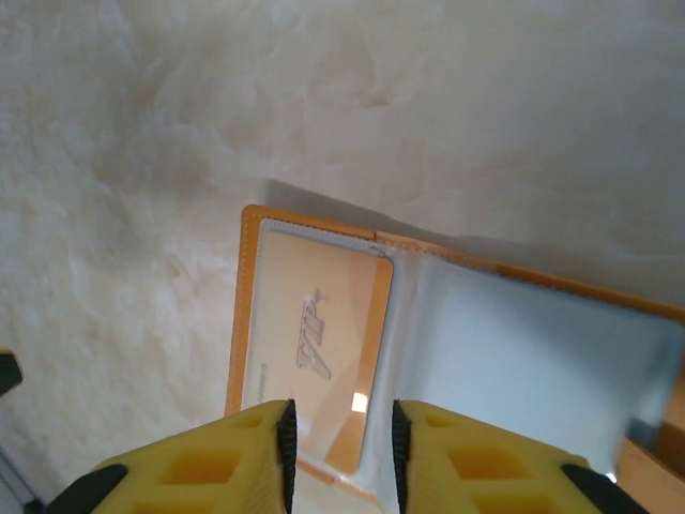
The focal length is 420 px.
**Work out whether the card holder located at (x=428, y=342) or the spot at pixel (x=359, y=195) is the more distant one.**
The spot at pixel (x=359, y=195) is the farther one.

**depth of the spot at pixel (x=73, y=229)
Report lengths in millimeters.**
293 mm, roughly.

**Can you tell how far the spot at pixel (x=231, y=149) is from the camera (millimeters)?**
191 mm, roughly.

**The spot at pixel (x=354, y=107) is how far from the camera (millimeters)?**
Its depth is about 152 mm.

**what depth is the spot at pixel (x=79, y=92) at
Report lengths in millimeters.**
Estimated at 267 mm.

